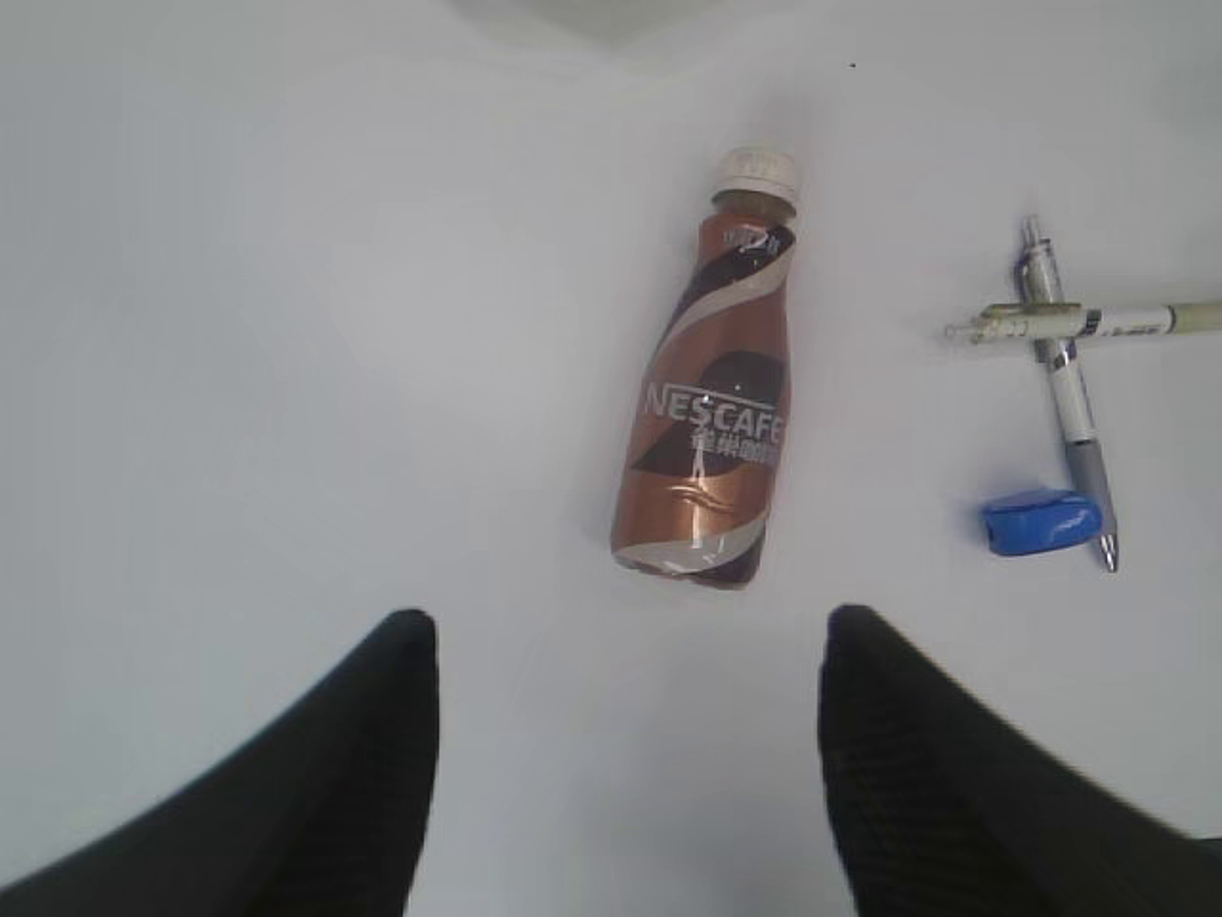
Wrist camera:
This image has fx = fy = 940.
(1) If a pointer moved straight across the picture from left to right, would it pass the coffee bottle at <711, 425> before the blue sharpener?
Solution: yes
(2) Scanning the image from left to right, is the coffee bottle at <711, 425> passed before the blue sharpener?
Solution: yes
